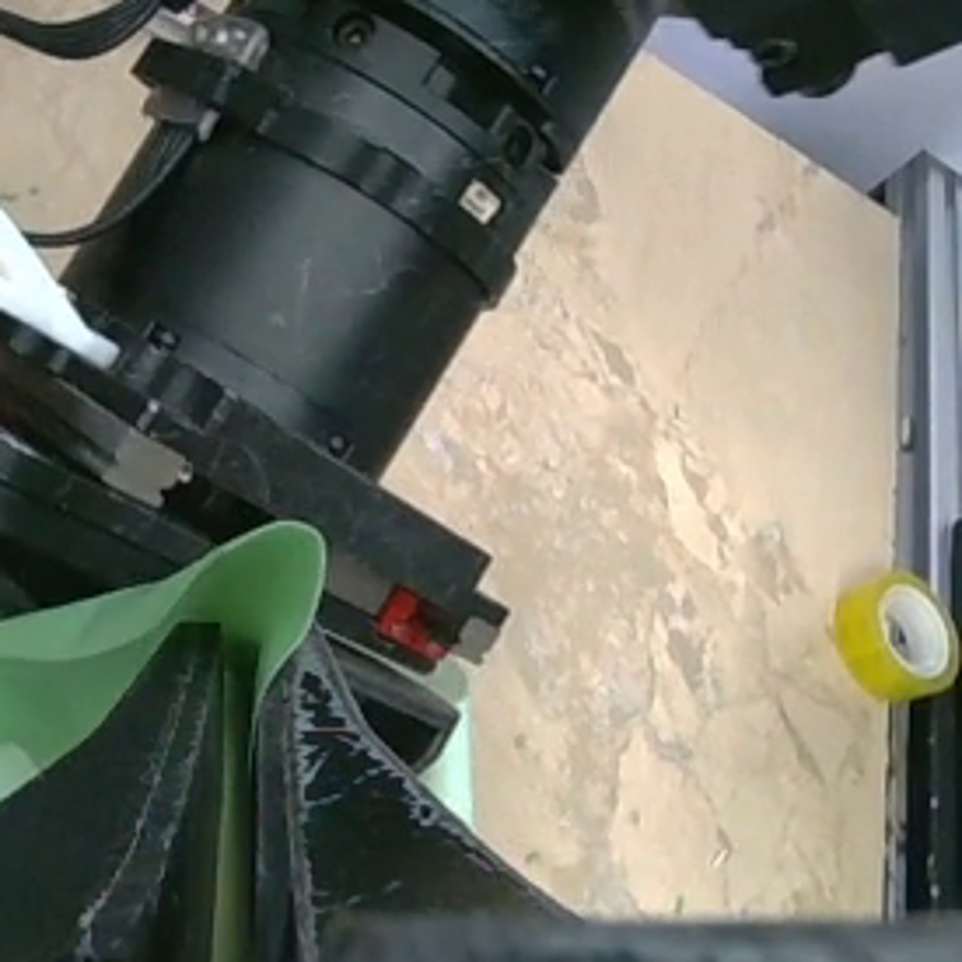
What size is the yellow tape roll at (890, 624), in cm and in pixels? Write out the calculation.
True size ≈ 4.5 cm
Opposite edges: (868, 581), (924, 693)
Size in the image = √((924 − 868)² + (693 − 581)²) = 125 px
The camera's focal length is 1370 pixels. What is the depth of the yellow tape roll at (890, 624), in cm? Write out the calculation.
Distance = focal length × true size / size in the image = 1370 × 4.5 / 125 = 49.3 cm
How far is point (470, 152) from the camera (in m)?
0.194
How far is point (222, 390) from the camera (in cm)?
16.9
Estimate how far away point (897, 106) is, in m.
0.657
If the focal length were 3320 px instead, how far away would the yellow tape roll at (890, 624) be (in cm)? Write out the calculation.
Distance = focal length × true size / size in the image = 3320 × 4.5 / 125 = 119.5 cm
